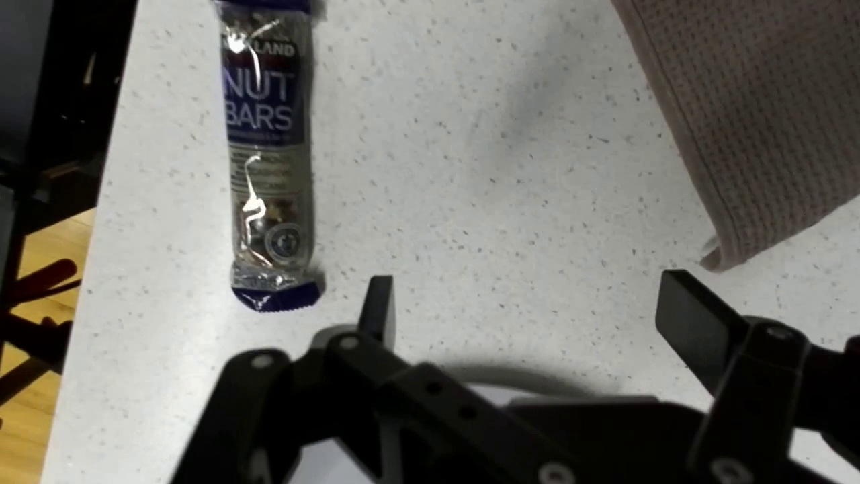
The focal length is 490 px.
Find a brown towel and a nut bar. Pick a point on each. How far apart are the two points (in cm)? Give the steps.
Brown towel: at (772, 100), depth ~ 22.3 cm
Nut bar: at (266, 148), depth ~ 22.0 cm
Difference in the image plane ~ 23.1 cm
Depth difference = 22.3 - 22.0 = 0.3 cm
Distance = sqrt(difference in the image plane**2 + depth difference**2) = sqrt(23.1**2 + 0.3**2) = 23.1 cm
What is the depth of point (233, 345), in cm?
27.6
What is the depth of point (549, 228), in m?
0.252
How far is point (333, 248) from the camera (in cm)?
25.7
